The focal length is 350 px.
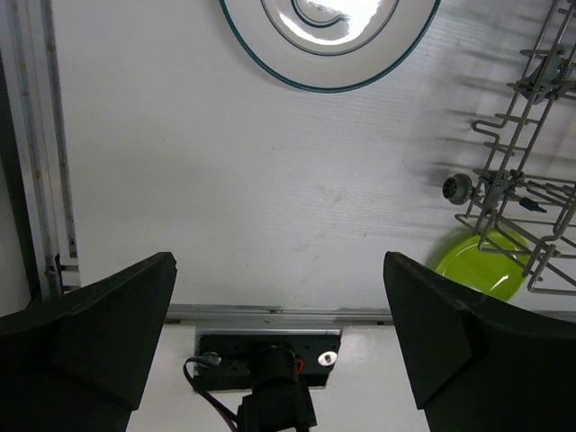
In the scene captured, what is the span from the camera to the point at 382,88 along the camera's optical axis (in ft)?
1.170

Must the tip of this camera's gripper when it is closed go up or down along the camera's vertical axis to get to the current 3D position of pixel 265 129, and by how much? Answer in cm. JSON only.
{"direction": "up", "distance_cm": 10.9}

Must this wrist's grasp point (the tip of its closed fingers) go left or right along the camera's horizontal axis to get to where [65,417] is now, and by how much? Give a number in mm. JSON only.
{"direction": "left", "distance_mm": 46}

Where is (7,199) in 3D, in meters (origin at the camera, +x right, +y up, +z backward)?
(-0.315, 0.024, -0.387)

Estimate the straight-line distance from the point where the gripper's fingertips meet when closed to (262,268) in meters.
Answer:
0.287

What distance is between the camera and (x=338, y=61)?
32.8 cm

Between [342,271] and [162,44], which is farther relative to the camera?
[342,271]

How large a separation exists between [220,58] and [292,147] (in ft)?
0.359

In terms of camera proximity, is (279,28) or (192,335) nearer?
(279,28)

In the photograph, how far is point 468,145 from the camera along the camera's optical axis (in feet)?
1.322

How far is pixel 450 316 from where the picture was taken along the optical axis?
0.087 metres

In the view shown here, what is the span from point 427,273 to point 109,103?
32.1 cm

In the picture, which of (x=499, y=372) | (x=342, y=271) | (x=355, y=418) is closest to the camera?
(x=499, y=372)

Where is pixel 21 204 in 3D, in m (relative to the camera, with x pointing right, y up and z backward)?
(-0.307, 0.019, -0.397)

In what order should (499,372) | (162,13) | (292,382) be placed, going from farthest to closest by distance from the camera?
(292,382) → (162,13) → (499,372)

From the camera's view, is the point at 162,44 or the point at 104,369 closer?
the point at 104,369

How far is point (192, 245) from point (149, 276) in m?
0.282

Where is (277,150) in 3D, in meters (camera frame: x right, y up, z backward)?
(-0.013, 0.073, -0.367)

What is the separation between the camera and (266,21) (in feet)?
1.004

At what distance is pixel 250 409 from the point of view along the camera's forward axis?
1.234ft

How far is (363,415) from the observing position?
1.980 feet

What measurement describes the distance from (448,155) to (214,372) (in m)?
0.418

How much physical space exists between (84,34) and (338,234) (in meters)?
0.319

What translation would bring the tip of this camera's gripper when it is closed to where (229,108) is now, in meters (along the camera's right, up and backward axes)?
(-0.053, 0.125, -0.191)

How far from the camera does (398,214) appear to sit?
1.408 ft

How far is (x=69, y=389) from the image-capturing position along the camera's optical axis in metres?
0.081

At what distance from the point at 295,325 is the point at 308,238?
13.7 centimetres
